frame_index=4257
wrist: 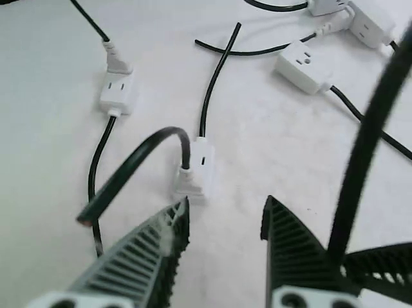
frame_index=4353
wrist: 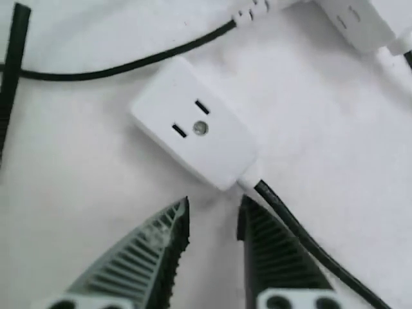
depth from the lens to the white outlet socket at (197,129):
112 mm
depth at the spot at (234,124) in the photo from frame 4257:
272 mm
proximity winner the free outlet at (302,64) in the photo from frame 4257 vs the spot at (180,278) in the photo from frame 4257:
the spot at (180,278) in the photo from frame 4257
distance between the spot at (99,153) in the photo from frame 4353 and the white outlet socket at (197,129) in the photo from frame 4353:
48 mm
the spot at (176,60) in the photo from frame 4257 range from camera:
309 mm
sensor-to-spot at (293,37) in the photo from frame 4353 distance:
136 mm
